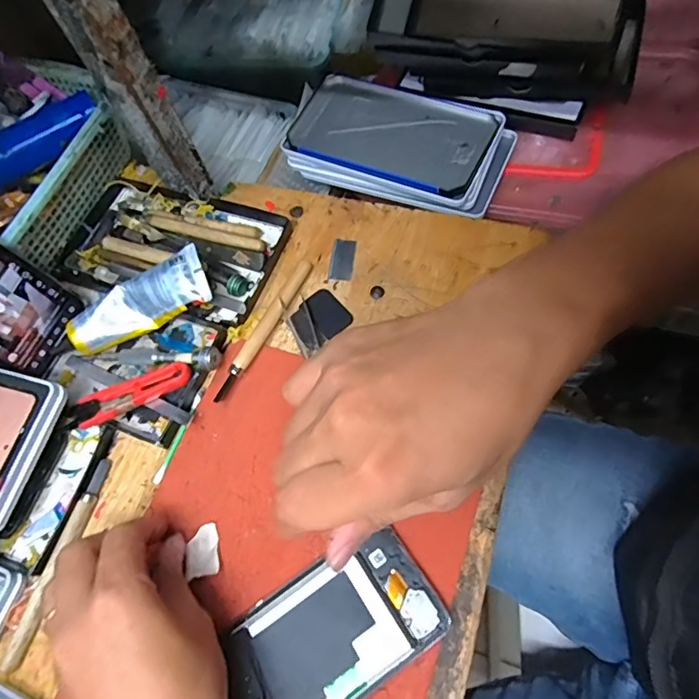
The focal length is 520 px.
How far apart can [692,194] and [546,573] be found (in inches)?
10.97

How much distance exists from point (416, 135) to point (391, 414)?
33.8cm

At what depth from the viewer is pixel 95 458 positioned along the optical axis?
1.232 feet

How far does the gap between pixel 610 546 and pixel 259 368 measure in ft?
0.915

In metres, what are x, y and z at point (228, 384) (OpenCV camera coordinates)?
(-0.087, 0.025, 0.378)

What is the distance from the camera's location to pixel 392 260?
0.411 m

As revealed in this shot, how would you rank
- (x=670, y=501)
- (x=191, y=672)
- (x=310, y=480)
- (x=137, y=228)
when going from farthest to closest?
(x=137, y=228), (x=670, y=501), (x=191, y=672), (x=310, y=480)

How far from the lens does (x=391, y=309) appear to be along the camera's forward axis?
0.396 metres

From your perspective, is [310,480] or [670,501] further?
[670,501]

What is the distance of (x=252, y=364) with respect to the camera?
0.384 metres

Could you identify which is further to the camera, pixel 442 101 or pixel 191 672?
pixel 442 101

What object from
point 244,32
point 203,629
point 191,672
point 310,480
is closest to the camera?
point 310,480

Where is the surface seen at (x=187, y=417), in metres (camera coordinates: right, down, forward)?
(-0.113, 0.047, 0.365)

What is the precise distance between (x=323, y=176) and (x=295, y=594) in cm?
34.8

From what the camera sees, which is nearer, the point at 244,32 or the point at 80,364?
the point at 80,364

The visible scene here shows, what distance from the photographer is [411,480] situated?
0.656 feet

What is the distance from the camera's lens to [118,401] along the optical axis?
1.212 feet

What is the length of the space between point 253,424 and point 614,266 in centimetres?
24.6

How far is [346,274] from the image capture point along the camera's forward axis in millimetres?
413

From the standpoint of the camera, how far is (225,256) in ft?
1.380

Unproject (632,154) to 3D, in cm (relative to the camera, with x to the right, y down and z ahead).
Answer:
(24.5, -17.0, 45.0)

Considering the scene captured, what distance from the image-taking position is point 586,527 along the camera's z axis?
14.70 inches

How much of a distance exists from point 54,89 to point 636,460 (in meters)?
0.583
